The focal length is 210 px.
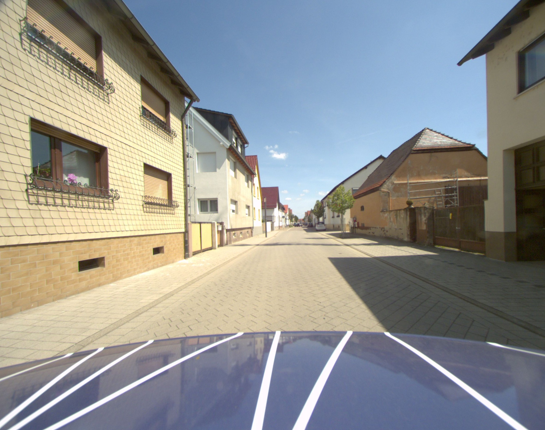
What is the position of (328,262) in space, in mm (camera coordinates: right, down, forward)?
(2179, 1872, 8167)

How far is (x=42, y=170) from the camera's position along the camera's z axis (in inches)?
187

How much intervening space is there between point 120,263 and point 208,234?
6565mm

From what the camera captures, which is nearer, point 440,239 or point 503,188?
point 503,188

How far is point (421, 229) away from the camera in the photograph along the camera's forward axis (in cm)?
1142

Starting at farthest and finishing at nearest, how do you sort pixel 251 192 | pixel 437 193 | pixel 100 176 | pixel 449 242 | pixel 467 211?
pixel 251 192 > pixel 437 193 > pixel 449 242 > pixel 467 211 > pixel 100 176

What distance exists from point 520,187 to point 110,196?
1205 centimetres

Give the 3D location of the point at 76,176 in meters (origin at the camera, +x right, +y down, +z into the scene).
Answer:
(-4.82, -0.94, 5.44)

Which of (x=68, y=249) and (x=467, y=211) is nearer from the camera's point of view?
(x=68, y=249)

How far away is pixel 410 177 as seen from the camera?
1673 cm

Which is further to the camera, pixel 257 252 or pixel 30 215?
pixel 257 252

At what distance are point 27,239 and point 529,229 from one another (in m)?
12.8

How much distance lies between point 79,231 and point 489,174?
12.2m

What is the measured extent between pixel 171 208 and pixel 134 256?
2394 mm

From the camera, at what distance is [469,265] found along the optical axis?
265 inches

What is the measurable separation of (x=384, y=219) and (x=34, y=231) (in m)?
18.1

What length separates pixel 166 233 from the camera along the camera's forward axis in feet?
26.5

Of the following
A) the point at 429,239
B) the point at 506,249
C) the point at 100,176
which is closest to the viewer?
the point at 100,176

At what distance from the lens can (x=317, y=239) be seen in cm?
1802

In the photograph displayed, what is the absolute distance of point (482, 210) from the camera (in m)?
7.89

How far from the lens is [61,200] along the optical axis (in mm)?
4469

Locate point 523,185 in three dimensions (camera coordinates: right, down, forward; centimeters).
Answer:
(787, -92, 648)

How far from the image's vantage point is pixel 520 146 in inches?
245
